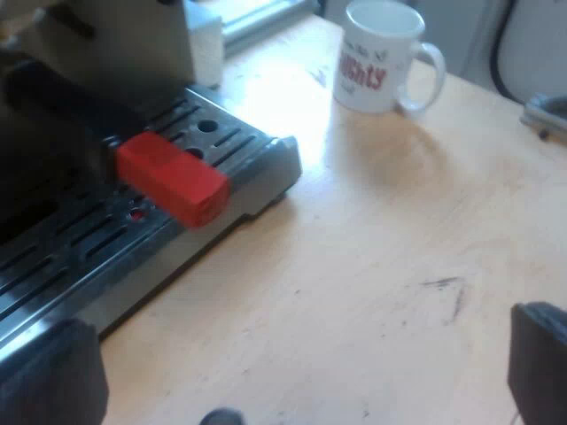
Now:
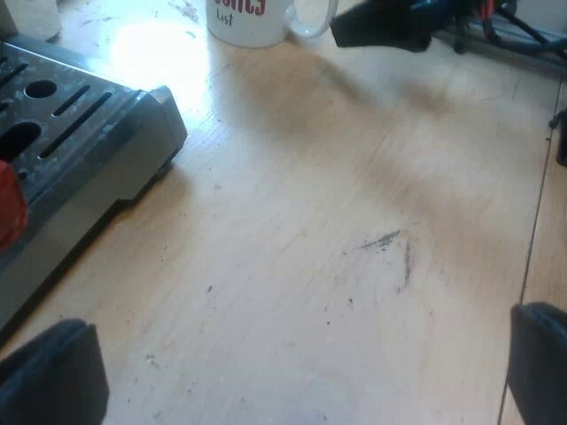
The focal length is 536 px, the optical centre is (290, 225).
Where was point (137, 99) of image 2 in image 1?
[272, 143]
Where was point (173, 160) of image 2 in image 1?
[287, 192]
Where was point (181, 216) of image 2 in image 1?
[286, 234]
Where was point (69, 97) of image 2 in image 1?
[225, 135]
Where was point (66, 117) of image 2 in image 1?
[222, 148]
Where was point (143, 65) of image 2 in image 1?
[277, 115]
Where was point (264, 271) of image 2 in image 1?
[341, 287]
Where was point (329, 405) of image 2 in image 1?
[371, 394]
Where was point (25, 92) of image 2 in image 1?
[196, 126]
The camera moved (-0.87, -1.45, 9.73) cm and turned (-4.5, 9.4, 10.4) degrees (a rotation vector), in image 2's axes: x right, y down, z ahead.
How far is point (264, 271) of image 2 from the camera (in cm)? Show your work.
Match in image 1: (341, 287)
Lens distortion: small
With the camera's turn undone = (341, 287) rotated by (4.5, -9.4, -10.4) degrees = (260, 242)
Shift in y = 242 - 271 = -29 px
Pixels from centre = 242 - 225 = 17 px
Depth = (focal length * move down - pixels from centre * move ahead) / shift = (536 * (-1.45) - 17 * 9.73) / (-29) = (-777.2 - 165.41) / (-29) = -942.61 / (-29) = 32.5 cm
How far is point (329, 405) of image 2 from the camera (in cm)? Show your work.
Match in image 1: (371, 394)
Lens distortion: small
With the camera's turn undone = (371, 394) rotated by (4.5, -9.4, -10.4) degrees = (306, 338)
Shift in y = 338 - 405 = -67 px
Pixels from centre = 338 - 225 = 113 px
Depth = (focal length * move down - pixels from centre * move ahead) / shift = (536 * (-1.45) - 113 * 9.73) / (-67) = (-777.2 - 1099.49) / (-67) = -1876.69 / (-67) = 28.0 cm
